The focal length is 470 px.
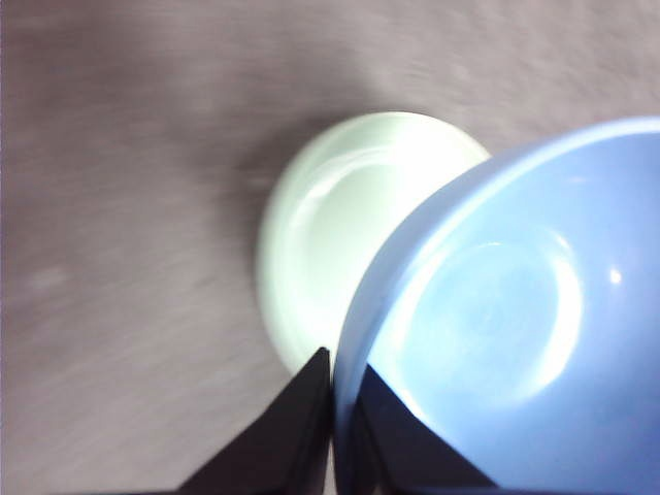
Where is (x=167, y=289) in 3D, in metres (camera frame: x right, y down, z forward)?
(-0.098, 0.024, 0.269)

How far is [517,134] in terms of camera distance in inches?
15.30

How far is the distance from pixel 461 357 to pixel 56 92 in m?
0.25

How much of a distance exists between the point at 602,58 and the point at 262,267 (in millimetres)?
382

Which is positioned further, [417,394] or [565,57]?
[565,57]

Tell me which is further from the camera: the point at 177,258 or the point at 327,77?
the point at 327,77

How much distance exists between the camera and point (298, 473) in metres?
0.08

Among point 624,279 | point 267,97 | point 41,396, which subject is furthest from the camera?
point 267,97

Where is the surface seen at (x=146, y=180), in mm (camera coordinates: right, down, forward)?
(-110, -39, 270)

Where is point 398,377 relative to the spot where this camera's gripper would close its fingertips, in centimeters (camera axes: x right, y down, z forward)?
(2.0, 1.6, 4.0)

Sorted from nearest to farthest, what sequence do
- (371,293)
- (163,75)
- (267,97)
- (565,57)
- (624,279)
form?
(371,293)
(624,279)
(163,75)
(267,97)
(565,57)

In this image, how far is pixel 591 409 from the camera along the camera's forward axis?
0.17m

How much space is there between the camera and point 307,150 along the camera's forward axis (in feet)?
0.97

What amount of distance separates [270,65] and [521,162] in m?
0.25

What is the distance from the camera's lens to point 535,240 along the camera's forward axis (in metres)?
0.17

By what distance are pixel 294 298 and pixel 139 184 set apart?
0.366 ft

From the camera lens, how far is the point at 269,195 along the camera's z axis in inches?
11.75

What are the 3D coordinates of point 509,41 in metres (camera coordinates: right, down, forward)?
(0.144, -0.173, 0.393)

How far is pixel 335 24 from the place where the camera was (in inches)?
12.92

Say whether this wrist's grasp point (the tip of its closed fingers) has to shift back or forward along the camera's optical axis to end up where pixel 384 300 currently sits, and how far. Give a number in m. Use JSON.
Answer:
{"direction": "back", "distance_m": 0.032}

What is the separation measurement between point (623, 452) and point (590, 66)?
1.262 ft

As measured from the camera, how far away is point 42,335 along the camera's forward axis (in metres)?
0.24

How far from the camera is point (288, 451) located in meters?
0.08

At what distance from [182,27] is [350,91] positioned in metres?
0.11

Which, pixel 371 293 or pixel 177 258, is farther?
pixel 177 258

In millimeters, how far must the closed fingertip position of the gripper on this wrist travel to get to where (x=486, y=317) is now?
73

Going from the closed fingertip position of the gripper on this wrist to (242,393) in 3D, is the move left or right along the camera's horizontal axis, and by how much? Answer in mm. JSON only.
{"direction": "left", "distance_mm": 58}
